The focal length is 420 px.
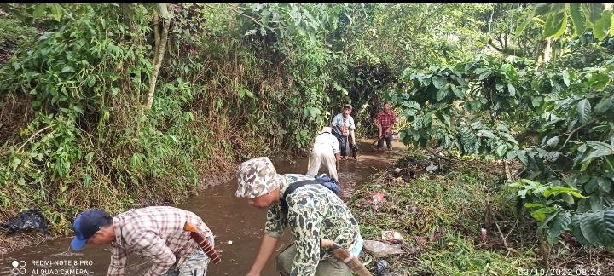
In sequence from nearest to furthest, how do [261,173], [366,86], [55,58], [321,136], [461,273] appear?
[261,173], [461,273], [55,58], [321,136], [366,86]

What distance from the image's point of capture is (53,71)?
474 cm

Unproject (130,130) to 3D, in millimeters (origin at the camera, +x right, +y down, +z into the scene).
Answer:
(-2193, -90, 5238)

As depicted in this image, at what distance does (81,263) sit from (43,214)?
87cm

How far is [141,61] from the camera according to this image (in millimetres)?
5418

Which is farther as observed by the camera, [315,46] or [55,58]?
[315,46]

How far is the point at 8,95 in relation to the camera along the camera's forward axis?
15.9 feet

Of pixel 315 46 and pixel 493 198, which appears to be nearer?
pixel 493 198

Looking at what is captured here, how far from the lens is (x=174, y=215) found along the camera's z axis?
8.44 feet

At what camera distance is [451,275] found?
139 inches

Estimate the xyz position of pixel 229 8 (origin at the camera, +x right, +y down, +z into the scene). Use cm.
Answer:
(-117, -198, 639)

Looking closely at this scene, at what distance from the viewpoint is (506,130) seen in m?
4.81

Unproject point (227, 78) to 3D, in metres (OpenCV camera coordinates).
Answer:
(-1.42, -1.06, 7.52)

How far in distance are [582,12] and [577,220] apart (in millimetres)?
1467

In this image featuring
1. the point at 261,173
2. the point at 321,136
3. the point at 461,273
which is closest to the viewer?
the point at 261,173

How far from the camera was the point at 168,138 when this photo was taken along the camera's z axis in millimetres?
5762

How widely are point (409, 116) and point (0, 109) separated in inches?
194

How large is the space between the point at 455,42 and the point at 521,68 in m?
6.41

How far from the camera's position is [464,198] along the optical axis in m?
5.00

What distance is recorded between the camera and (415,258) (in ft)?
12.7

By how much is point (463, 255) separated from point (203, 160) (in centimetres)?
440

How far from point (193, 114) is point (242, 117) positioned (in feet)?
4.24

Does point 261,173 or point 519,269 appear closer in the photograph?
point 261,173
